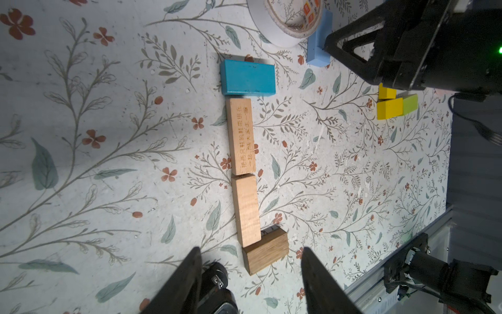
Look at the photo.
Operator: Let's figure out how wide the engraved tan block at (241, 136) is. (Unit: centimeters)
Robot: I'd put it at 2.7 centimeters.
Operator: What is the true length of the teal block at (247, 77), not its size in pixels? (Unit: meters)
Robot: It's about 0.060 meters long.
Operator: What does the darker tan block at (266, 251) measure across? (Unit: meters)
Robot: Close to 0.033 meters.
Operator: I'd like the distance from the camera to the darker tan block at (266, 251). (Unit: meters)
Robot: About 0.212 meters from the camera.
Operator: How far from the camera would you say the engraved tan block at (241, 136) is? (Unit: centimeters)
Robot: Roughly 18.5 centimeters.
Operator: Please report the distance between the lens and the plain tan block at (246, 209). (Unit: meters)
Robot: I'd say 0.195 meters.
